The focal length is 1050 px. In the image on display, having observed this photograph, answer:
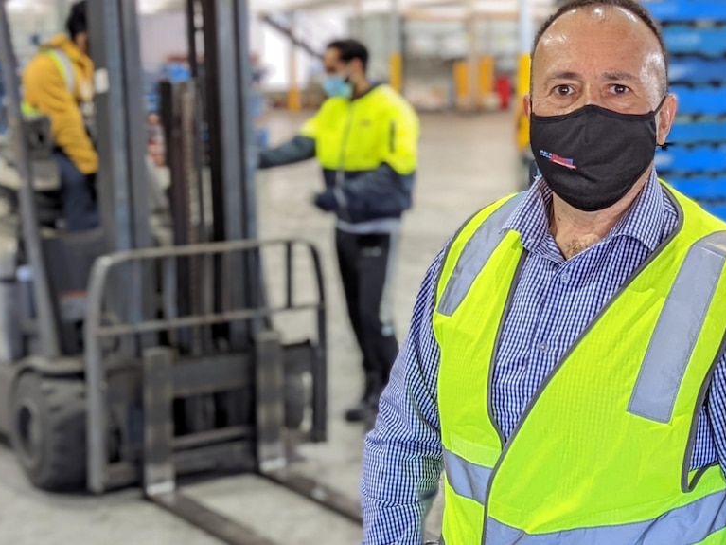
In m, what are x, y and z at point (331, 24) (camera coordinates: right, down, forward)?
(-1.16, -9.24, 39.09)

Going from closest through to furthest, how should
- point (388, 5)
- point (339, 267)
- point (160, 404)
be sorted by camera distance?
point (160, 404)
point (339, 267)
point (388, 5)

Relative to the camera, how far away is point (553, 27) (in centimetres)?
153

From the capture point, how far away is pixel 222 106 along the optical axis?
4721 millimetres

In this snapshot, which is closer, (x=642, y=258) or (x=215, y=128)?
(x=642, y=258)

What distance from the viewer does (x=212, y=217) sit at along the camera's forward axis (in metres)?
4.92

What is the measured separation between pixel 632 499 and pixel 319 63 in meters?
35.7

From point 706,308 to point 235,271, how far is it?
3.65 meters

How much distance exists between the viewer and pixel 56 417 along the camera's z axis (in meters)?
4.51

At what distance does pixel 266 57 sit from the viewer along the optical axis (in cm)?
3753

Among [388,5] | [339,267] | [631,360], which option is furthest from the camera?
[388,5]

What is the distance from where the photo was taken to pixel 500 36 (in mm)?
36522

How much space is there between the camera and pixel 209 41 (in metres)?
4.69

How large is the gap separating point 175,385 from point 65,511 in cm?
70

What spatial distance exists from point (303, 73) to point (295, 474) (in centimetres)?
3460

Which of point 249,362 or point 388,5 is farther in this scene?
point 388,5

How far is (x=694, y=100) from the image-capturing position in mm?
5310

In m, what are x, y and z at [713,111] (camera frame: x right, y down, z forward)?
(1.80, -0.83, 5.36)

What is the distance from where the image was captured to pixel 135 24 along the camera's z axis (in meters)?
4.45

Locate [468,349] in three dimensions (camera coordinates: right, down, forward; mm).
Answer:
(151, 110, 1508)

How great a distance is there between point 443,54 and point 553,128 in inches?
1384

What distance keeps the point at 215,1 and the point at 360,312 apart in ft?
5.58
